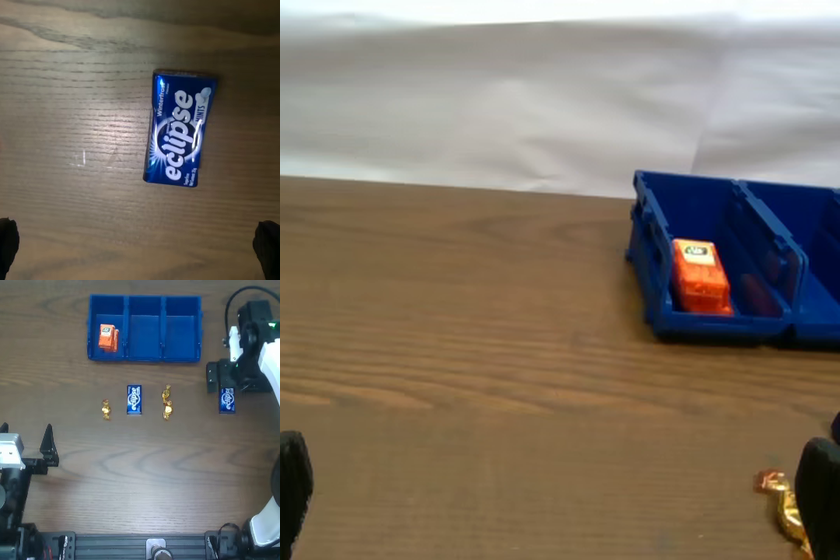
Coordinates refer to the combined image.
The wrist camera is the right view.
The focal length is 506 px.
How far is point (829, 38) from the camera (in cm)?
51.9
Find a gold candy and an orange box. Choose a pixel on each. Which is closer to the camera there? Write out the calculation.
Gold candy: at (782, 501), depth ≈ 27.6 cm
Orange box: at (700, 276), depth ≈ 39.5 cm
Depths: 27.6 < 39.5
Answer: gold candy
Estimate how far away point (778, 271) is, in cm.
38.1
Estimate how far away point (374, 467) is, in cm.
27.9
